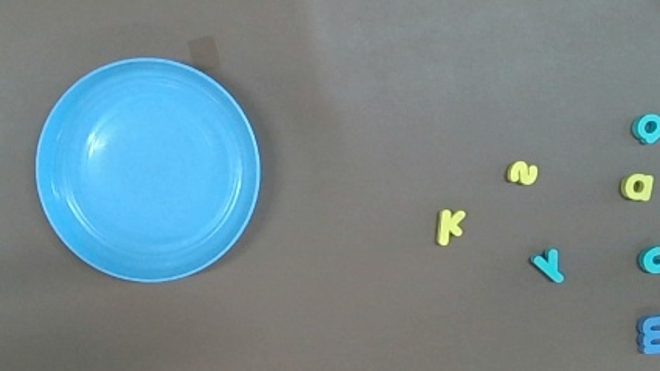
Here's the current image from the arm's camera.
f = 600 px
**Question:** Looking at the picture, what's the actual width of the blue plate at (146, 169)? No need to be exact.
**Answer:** about 20 cm

